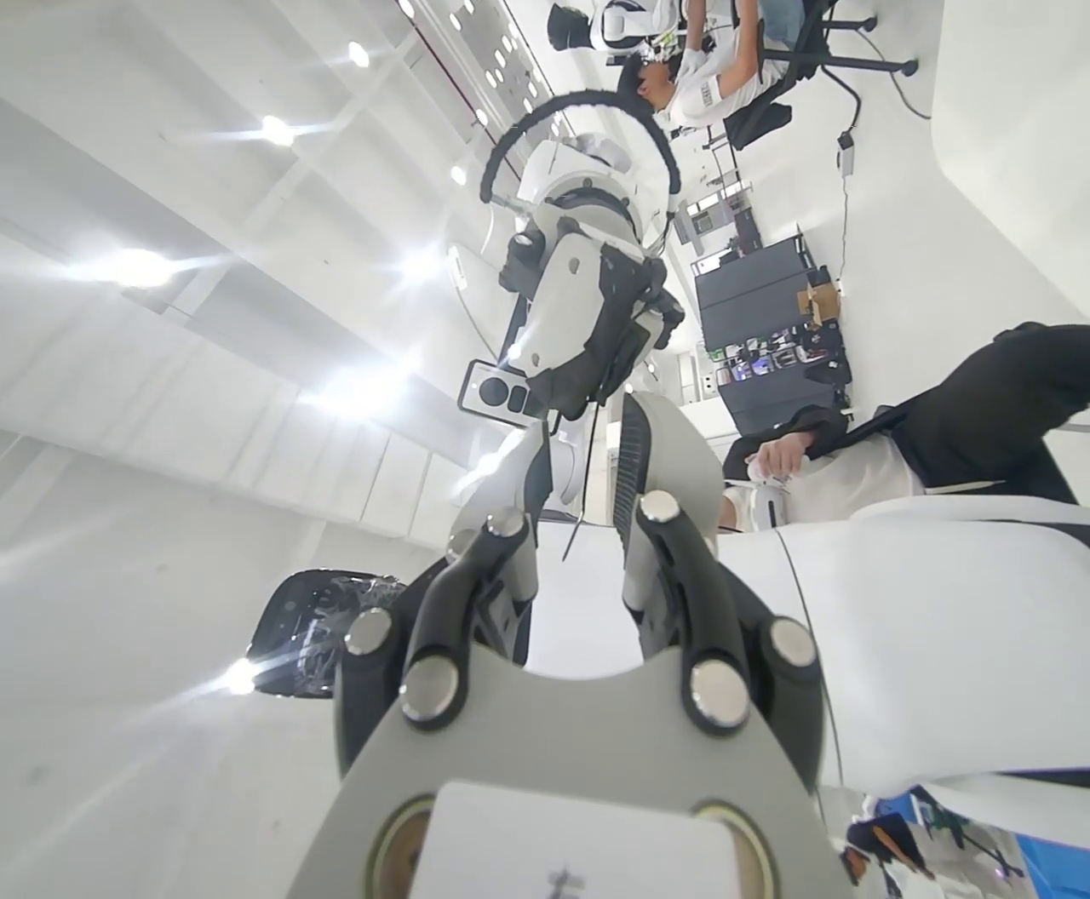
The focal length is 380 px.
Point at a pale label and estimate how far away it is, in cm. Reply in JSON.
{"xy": [560, 851], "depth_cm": 4.4}
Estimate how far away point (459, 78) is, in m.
5.207
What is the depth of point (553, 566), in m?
0.418
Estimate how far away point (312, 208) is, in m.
4.216
